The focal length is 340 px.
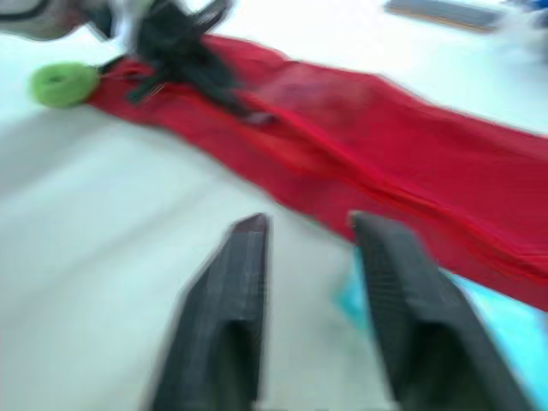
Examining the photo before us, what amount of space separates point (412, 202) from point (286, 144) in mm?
105

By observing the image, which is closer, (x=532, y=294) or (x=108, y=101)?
(x=532, y=294)

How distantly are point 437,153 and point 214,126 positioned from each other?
18.3 centimetres

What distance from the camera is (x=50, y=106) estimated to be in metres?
0.32

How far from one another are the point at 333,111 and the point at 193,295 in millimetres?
257

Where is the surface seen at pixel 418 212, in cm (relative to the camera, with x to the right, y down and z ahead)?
(9.6, 0.3, 22.2)

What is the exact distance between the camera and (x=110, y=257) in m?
0.21

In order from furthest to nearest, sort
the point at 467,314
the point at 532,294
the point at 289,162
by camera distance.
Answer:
the point at 289,162
the point at 532,294
the point at 467,314

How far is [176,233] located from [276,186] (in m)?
0.08

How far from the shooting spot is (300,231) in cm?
22.0

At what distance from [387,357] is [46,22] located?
35.6 cm

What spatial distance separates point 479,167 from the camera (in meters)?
0.25

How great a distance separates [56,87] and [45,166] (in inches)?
3.74

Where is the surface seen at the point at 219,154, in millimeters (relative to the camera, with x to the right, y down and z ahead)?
(-45, -43, 271)

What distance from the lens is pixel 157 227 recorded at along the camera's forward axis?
0.23 meters

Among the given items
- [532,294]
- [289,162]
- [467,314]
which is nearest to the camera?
[467,314]

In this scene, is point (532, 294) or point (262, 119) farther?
point (262, 119)

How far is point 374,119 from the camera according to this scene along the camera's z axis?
28.7 centimetres

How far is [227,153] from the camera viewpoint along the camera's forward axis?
0.27 m

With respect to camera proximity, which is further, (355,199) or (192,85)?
(192,85)

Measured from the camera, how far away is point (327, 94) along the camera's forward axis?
1.004 feet

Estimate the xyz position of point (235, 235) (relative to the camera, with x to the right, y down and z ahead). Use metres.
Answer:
(-0.009, 0.006, 0.078)

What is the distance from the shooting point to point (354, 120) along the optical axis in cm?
28.6
